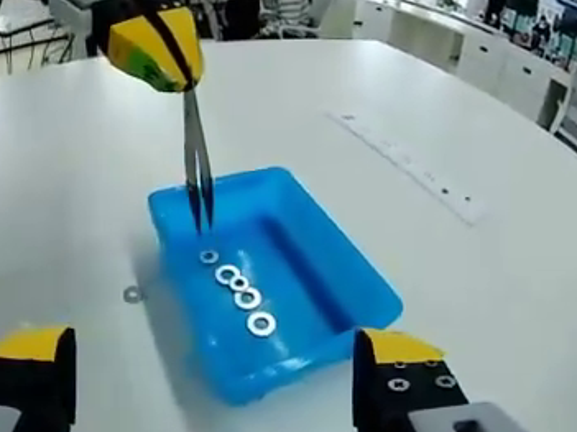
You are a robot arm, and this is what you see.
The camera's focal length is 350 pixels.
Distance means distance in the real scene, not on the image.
### Between pixel (130,347) and pixel (303,36), how far is it? A rough figure will do.
2.26 metres

### What distance is pixel (83,181) from the camera at? A rough figure will do.
0.33 metres

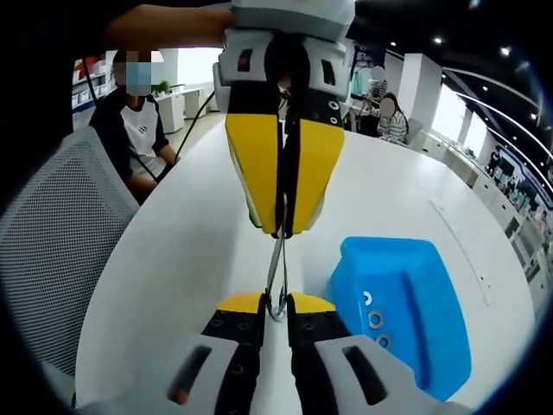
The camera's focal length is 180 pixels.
### Between pixel (178,322) and pixel (308,113), how far is it? A rough figure will do.
0.18 metres

### What distance is pixel (231,210) from the camera at? A rough figure will do.
0.24 metres

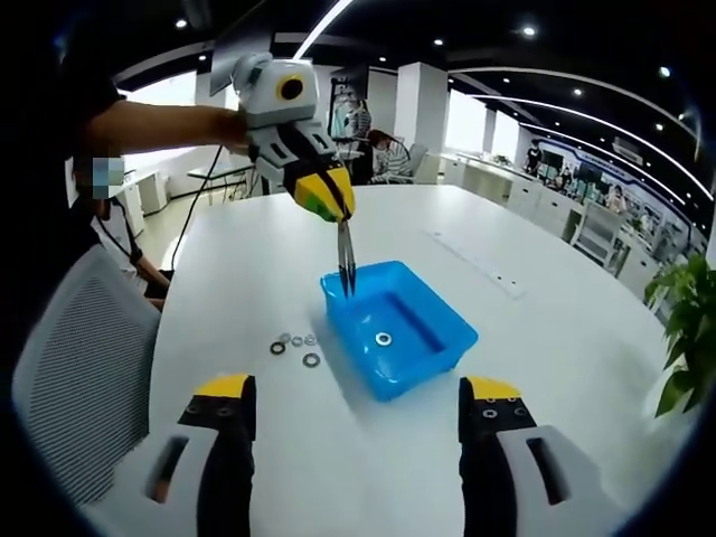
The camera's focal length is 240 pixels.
### Between pixel (481,426) and pixel (321,323), how far is it? A rough figure will do.
0.24 metres

### What distance is pixel (235,402) from the camera at? A rough figure will do.
0.10 metres

